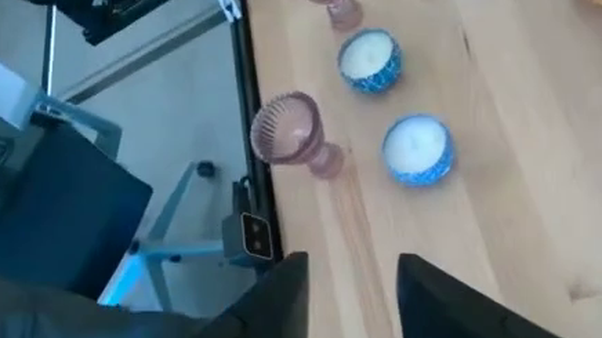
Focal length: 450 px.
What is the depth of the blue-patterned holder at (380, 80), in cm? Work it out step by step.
Actual size ≈ 6.6 cm
Edge pixels: (349, 38), (394, 83)
Size in the image = √((394 - 349)² + (83 - 38)²) = 64 px
Distance from the camera = focal length × actual size / size in the image = 450 × 6.6 / 64 = 46.4 cm
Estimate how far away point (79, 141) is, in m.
1.183
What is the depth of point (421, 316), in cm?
8.9
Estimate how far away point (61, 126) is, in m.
1.240
